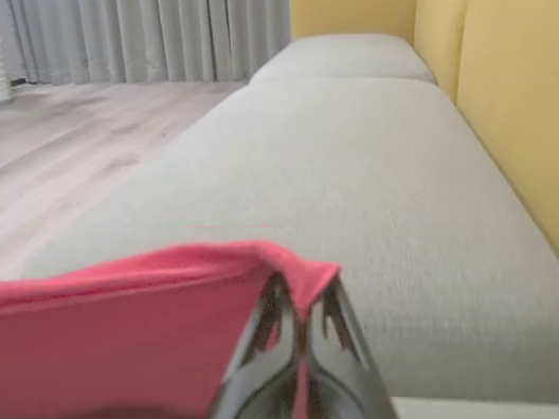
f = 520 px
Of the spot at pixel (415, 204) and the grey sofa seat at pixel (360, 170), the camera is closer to the spot at pixel (415, 204).
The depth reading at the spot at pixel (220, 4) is 322.8 centimeters.
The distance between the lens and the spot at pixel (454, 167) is 67.6 centimeters.
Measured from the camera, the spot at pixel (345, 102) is 101.9 centimeters away.
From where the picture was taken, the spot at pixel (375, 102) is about 102.6 centimeters away.
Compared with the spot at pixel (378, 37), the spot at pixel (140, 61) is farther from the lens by 125.0 centimeters.
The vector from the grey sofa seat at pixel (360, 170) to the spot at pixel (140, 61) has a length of 308.8 centimeters.
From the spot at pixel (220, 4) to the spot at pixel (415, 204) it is 298.1 centimeters.
